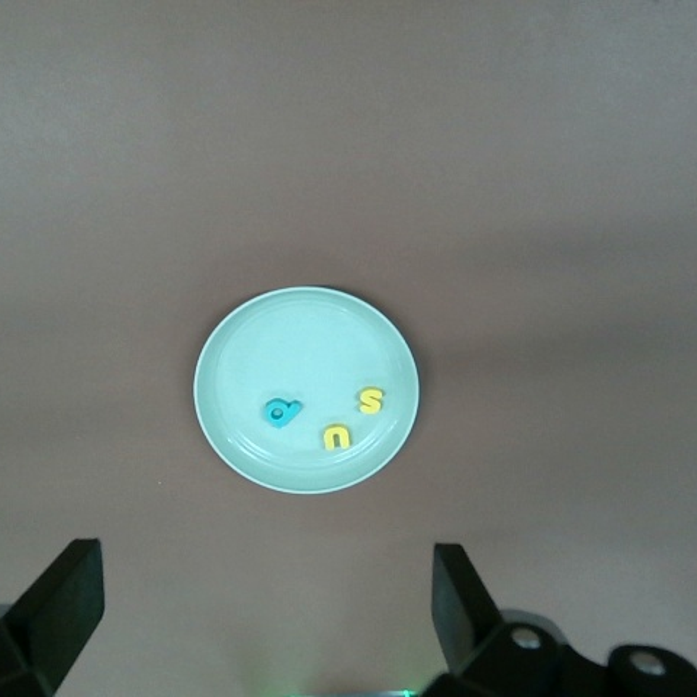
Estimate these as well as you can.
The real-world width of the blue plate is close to 19.7 cm.
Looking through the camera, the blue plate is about 51.3 cm away.
